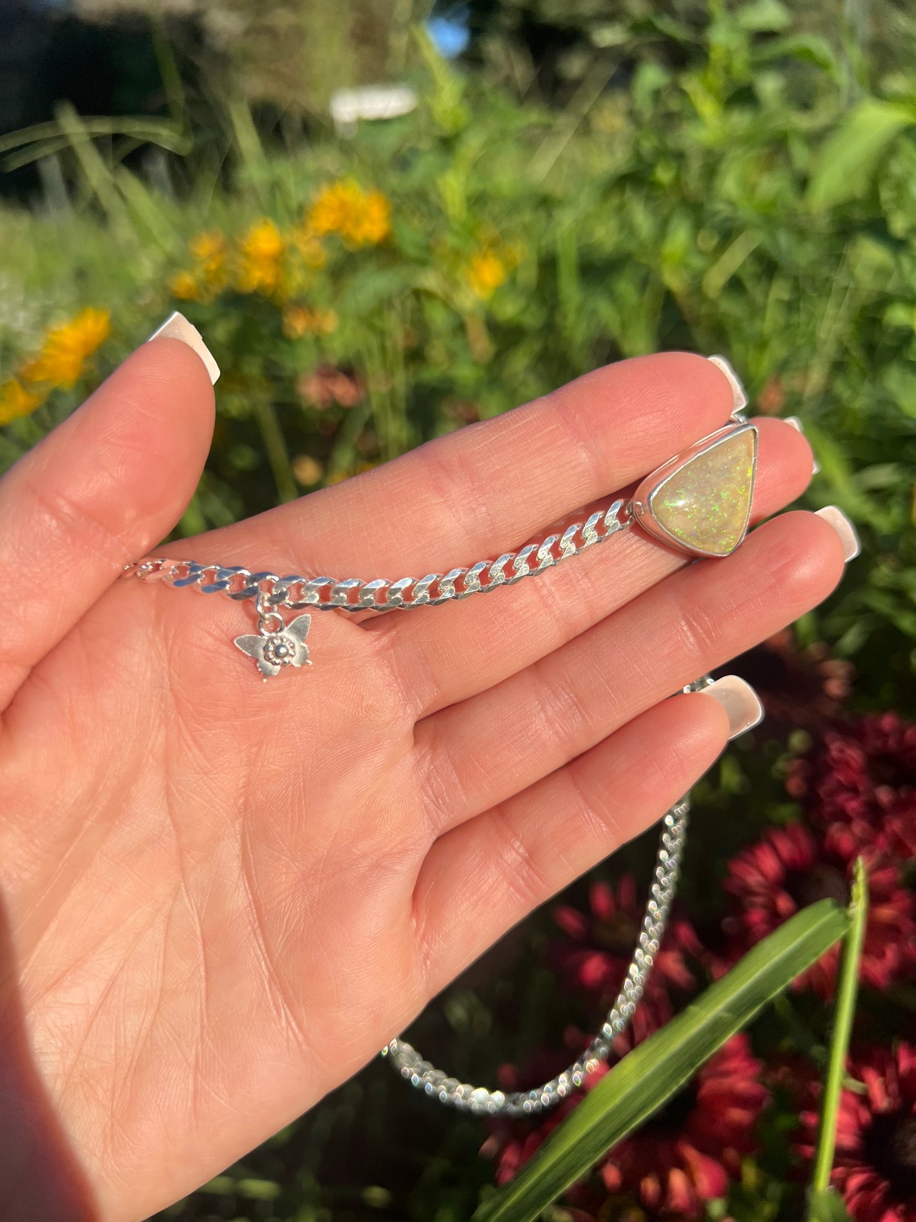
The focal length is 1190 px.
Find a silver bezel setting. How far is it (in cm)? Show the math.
Pixel: (669, 470)
Opposite edges: (649, 533), (748, 424)
Span in the image = sqrt((748 - 649)^2 + (533 - 424)^2) = 147 px
Physical span ≈ 2.2 cm
Depth = focal length * physical span / span in the image = 1190 * 2.2 / 147 = 17.8 cm
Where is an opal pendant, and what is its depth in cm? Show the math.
Pixel: (702, 494)
Opposite edges: (662, 541), (756, 429)
Span in the image = sqrt((756 - 662)^2 + (541 - 429)^2) = 146 px
Physical span ≈ 2.1 cm
Depth = focal length * physical span / span in the image = 1190 * 2.1 / 146 = 17.1 cm
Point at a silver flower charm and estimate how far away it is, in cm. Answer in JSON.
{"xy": [279, 647], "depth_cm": 17.3}
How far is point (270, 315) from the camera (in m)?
0.26
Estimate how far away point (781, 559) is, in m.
0.17
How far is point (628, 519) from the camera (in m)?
0.18
